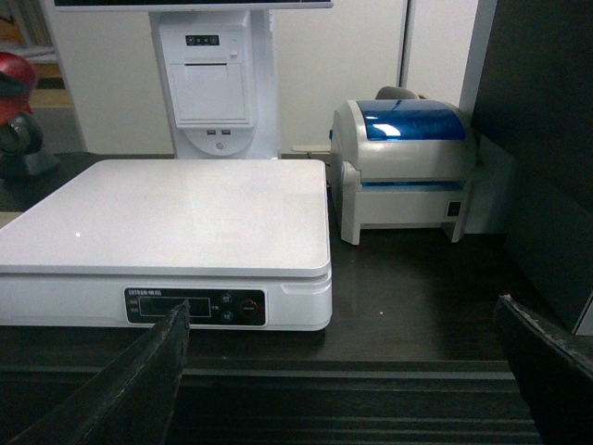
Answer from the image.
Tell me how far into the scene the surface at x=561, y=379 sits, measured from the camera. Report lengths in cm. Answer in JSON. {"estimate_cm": 7.6}
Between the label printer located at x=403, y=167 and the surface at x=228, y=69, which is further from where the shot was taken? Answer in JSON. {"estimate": "surface at x=228, y=69"}
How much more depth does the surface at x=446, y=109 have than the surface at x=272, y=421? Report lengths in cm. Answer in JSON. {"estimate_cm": 10.4}
